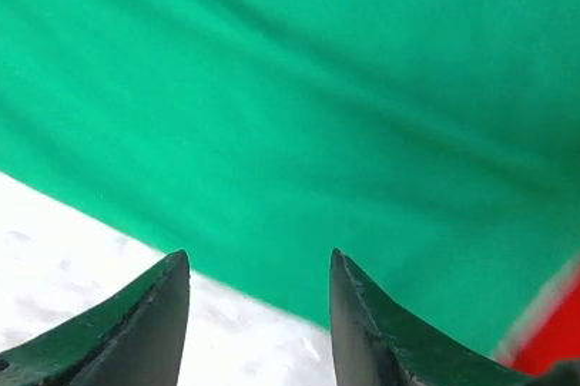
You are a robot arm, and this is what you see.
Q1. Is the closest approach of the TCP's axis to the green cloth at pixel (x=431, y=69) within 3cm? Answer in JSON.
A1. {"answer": false}

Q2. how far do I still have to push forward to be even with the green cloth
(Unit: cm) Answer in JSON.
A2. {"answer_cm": 11.3}

